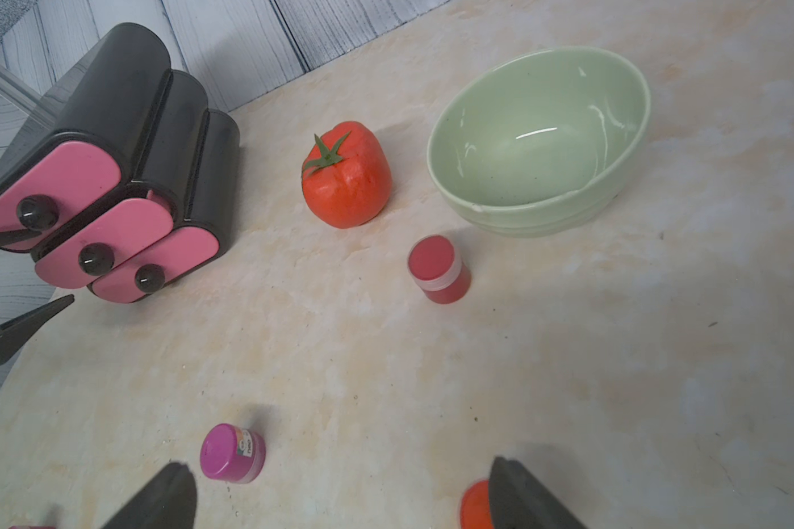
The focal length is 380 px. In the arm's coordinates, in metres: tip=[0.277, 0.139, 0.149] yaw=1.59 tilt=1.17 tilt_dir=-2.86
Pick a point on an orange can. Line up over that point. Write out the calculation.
Orange can: at (475, 525)
Going straight down, the gripper lands at: (472, 505)
Gap right in the image ≈ 0.000 m
Gap up in the image ≈ -0.007 m
Image right, in the arm's axes = (cos(yaw), sin(yaw)) = (cos(1.59), sin(1.59)) = (-0.019, 1.000)
Image up, in the arm's axes = (-sin(yaw), cos(yaw)) = (-1.000, -0.019)
Move = gap right × image right + gap up × image up = 0.000 × (-0.019, 1.000) + (-0.007) × (-1.000, -0.019) = (0.007, 0.000) m
Goal = tip + move = (0.277, 0.139) + (0.007, 0.000) = (0.284, 0.139) m
Distance to move = √(0.007² + 0.000²) = 0.007 m
Already lined up (within 0.02 m)? 0.007 < 0.02, so yes
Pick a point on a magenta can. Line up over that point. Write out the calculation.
Magenta can: at (233, 455)
Going straight down, the gripper lands at: (472, 505)
Gap right in the image ≈ -0.150 m
Gap up in the image ≈ 0.031 m
Image right, in the arm's axes = (cos(yaw), sin(yaw)) = (cos(1.59), sin(1.59)) = (-0.019, 1.000)
Image up, in the arm's axes = (-sin(yaw), cos(yaw)) = (-1.000, -0.019)
Move = gap right × image right + gap up × image up = -0.150 × (-0.019, 1.000) + 0.031 × (-1.000, -0.019) = (-0.028, -0.151) m
Goal = tip + move = (0.277, 0.139) + (-0.028, -0.151) = (0.249, -0.012) m
Distance to move = √((-0.028)² + (-0.151)²) = 0.154 m
Already lined up (within 0.02 m)? 0.154 ≥ 0.02, so no
